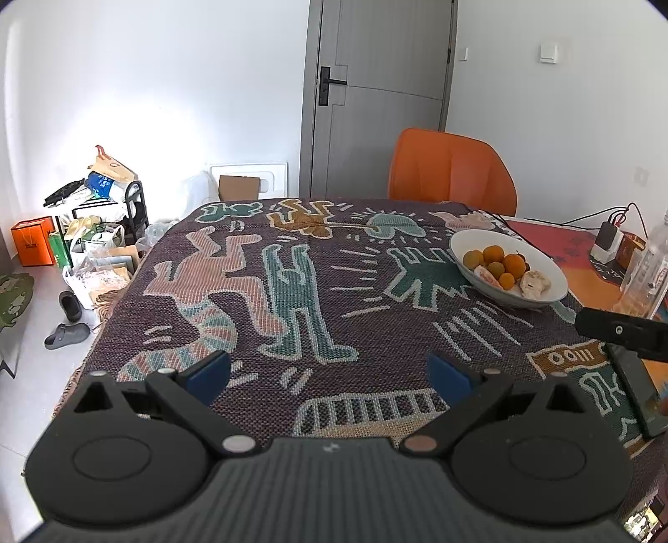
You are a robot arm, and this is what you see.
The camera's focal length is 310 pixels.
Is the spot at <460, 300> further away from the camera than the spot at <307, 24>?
No
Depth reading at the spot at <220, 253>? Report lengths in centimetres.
44.5 cm
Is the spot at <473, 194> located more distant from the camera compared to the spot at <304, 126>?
No
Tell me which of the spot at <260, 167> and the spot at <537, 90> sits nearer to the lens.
The spot at <537, 90>
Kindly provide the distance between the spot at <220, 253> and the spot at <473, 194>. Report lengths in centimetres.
84.1 cm
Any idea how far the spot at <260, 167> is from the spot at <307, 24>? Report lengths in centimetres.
90.5 cm
